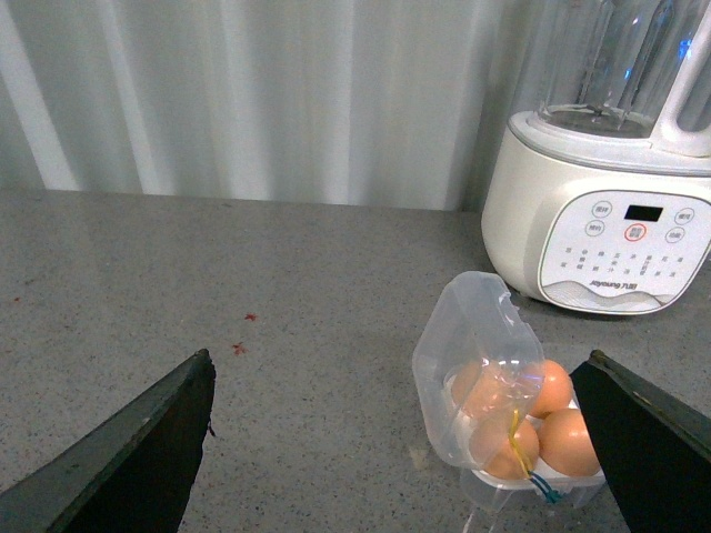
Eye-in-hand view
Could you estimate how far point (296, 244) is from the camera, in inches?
~23.4 inches
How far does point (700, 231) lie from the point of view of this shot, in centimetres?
~39.6 centimetres
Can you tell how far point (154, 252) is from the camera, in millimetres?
~561 millimetres
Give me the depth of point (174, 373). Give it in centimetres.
~8.8 centimetres
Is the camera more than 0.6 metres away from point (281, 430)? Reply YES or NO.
NO
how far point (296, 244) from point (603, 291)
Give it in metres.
~0.366 metres
